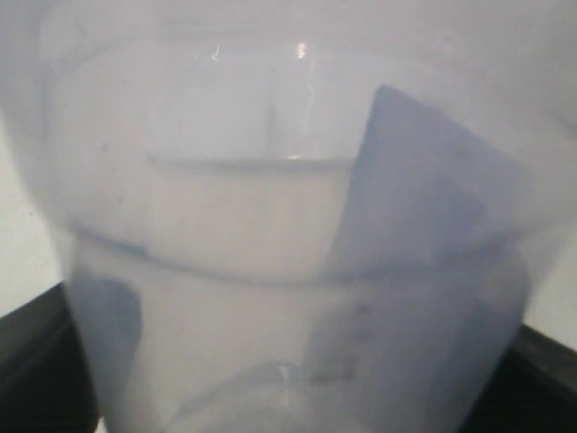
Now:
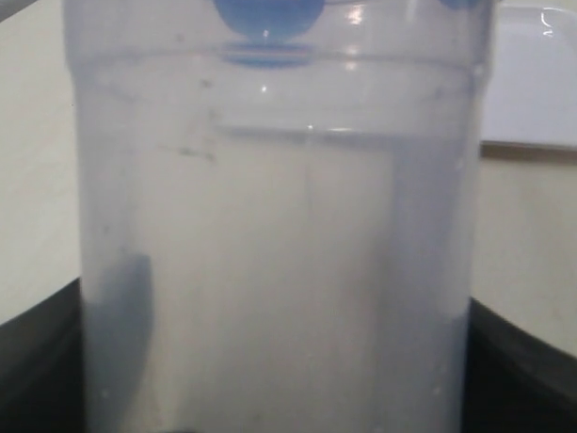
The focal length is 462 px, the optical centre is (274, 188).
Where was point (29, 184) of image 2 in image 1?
out of view
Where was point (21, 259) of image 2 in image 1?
out of view
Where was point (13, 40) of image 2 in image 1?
out of view
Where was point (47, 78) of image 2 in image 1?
out of view
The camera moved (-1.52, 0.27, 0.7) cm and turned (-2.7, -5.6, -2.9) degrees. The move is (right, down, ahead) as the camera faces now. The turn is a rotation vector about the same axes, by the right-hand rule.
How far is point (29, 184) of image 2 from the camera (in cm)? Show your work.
Same point in image 1: out of view, so can't triangulate
Depth by eye ~ 25.6 cm
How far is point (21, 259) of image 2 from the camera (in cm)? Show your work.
Same point in image 1: out of view, so can't triangulate
Depth by eye ~ 21.7 cm
